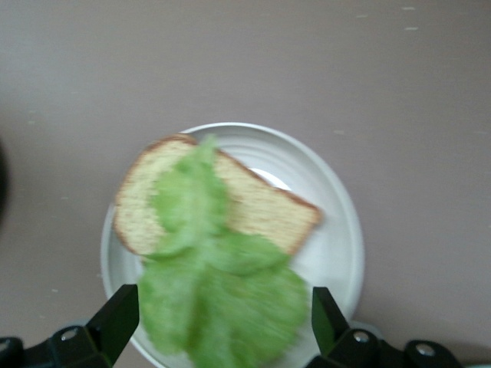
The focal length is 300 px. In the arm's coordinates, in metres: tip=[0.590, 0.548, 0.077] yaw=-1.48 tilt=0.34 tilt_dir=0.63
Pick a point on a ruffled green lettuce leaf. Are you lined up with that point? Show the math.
Ruffled green lettuce leaf: at (219, 291)
Where the gripper would land: (241, 283)
Offset right in the picture ≈ -0.014 m
Offset up in the picture ≈ -0.005 m
Picture right, in the arm's axes = (cos(yaw), sin(yaw)) = (cos(-1.48), sin(-1.48)) = (0.091, -0.996)
Picture up, in the arm's axes = (-sin(yaw), cos(yaw)) = (0.996, 0.091)
Move = offset right × picture right + offset up × picture up = -0.014 × (0.091, -0.996) + (-0.005) × (0.996, 0.091) = (-0.006, 0.013) m
New position = tip + move = (0.590, 0.548) + (-0.006, 0.013) = (0.584, 0.561) m
Length of the move = √((-0.006)² + 0.013²) = 0.014 m
Lined up (within 0.02 m)? 0.014 < 0.02, so yes
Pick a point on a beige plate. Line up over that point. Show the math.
Beige plate: at (338, 237)
Where the gripper would land: (241, 283)
Offset right in the picture ≈ 0.069 m
Offset up in the picture ≈ 0.030 m
Picture right, in the arm's axes = (cos(yaw), sin(yaw)) = (cos(-1.48), sin(-1.48)) = (0.091, -0.996)
Picture up, in the arm's axes = (-sin(yaw), cos(yaw)) = (0.996, 0.091)
Move = offset right × picture right + offset up × picture up = 0.069 × (0.091, -0.996) + 0.030 × (0.996, 0.091) = (0.036, -0.066) m
New position = tip + move = (0.590, 0.548) + (0.036, -0.066) = (0.626, 0.482) m
Length of the move = √(0.036² + (-0.066)²) = 0.075 m
Lined up already (within 0.02 m)? 0.075 ≥ 0.02, so no
